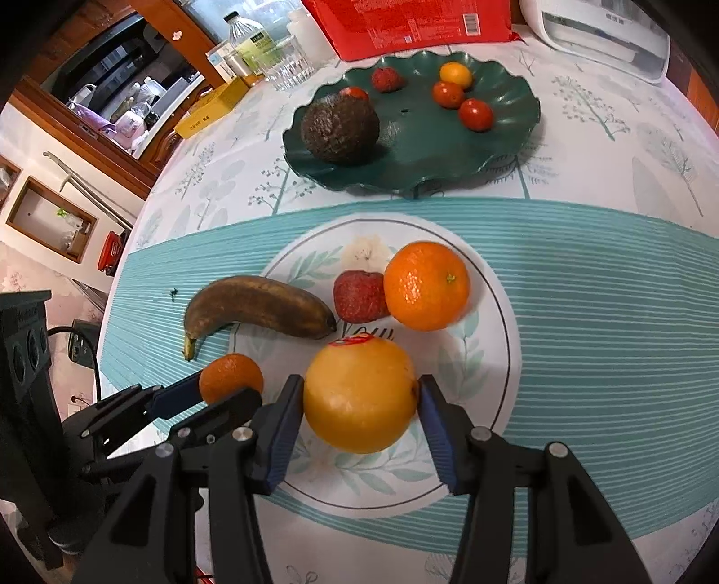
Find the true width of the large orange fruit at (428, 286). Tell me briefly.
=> The large orange fruit at (428, 286): about 1.7 in.
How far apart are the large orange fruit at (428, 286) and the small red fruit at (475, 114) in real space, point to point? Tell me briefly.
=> About 6.2 in.
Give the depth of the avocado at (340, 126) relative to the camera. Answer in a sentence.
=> Its depth is about 6.6 in.
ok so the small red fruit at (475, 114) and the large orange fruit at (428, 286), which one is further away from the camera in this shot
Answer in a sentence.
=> The small red fruit is further.
